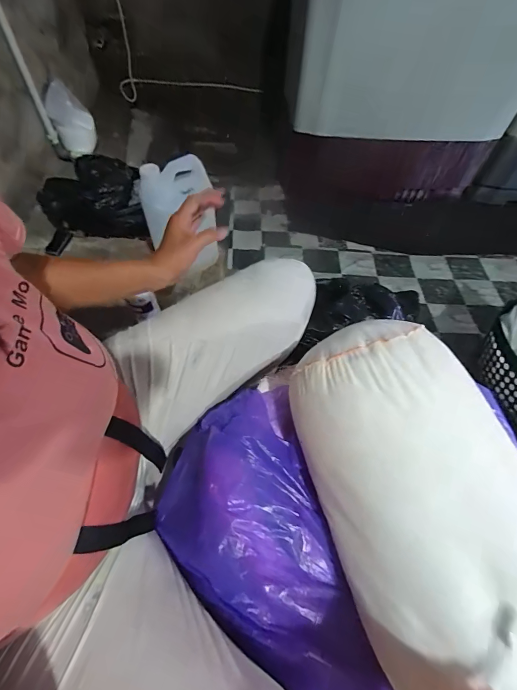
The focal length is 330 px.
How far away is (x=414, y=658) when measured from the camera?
318mm

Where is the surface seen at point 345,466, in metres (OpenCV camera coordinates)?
(0.097, 0.135, 0.362)

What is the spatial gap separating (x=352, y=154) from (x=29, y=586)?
2.106 metres

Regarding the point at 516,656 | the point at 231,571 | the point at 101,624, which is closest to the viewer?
the point at 516,656

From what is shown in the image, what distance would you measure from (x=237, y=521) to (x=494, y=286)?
1543 millimetres

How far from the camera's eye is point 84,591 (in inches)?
13.83

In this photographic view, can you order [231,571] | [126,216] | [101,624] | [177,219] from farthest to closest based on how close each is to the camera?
[126,216] > [177,219] > [231,571] > [101,624]

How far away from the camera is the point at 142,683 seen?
0.971 ft

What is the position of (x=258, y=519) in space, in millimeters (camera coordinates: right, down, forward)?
(0, 225, 420)

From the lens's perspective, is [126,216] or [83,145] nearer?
[126,216]

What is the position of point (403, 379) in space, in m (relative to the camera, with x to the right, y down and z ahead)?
(0.159, 0.037, 0.358)

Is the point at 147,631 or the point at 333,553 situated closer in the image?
the point at 147,631

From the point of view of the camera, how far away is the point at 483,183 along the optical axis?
1.684 metres

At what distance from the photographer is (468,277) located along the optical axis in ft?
4.691

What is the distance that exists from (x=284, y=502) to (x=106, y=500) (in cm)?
21.5

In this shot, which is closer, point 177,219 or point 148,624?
point 148,624

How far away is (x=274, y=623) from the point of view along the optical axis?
375 mm

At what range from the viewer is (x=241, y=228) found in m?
1.520

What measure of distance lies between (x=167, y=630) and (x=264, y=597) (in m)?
0.110

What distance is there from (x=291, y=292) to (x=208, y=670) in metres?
0.452

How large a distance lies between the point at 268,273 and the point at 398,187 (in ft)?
5.459

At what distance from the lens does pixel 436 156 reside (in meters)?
1.665

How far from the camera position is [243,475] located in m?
0.425
